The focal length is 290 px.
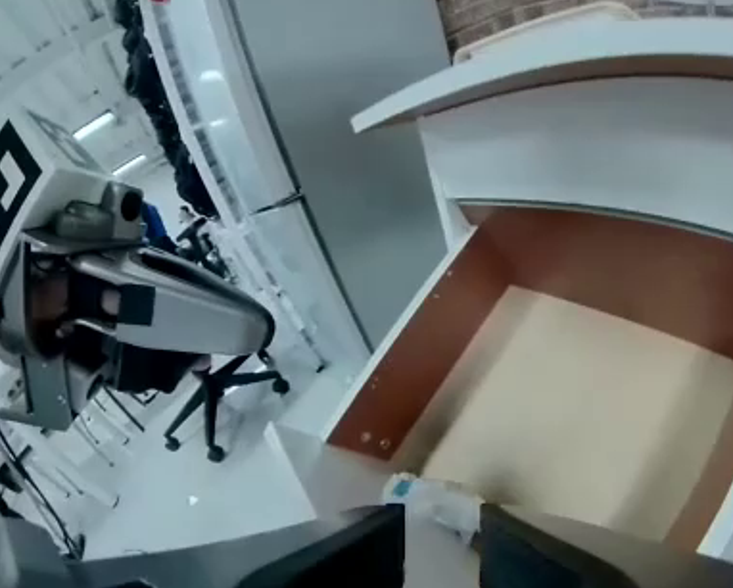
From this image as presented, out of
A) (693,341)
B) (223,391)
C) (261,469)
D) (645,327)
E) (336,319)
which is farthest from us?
(223,391)

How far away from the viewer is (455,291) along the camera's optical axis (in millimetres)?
296

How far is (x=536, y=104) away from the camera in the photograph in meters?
0.15

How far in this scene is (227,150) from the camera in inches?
28.29

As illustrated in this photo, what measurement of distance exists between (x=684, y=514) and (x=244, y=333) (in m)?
0.31

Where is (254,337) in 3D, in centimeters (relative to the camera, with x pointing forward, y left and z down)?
(15.5, 5.9, 2.1)

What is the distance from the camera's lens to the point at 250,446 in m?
1.05

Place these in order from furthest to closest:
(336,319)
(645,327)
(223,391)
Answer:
(223,391)
(336,319)
(645,327)

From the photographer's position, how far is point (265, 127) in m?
0.53

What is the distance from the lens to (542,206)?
0.20 meters

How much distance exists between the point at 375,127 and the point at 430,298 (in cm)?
16.1

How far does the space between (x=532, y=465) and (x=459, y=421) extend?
0.302 feet

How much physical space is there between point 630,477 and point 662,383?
8.7 cm

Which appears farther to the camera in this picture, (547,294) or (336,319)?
(336,319)

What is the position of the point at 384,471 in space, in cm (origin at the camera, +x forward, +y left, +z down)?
(27.4, -1.1, 18.6)

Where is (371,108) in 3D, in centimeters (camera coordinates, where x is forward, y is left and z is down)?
(22.7, 0.3, -14.7)

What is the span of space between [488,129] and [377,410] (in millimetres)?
264

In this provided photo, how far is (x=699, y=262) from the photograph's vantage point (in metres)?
0.11

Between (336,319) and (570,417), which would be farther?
(336,319)

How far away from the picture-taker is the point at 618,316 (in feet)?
0.71

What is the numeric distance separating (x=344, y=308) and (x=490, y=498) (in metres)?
0.53

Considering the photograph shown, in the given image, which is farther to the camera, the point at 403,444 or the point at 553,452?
the point at 403,444

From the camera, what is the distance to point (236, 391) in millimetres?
1403
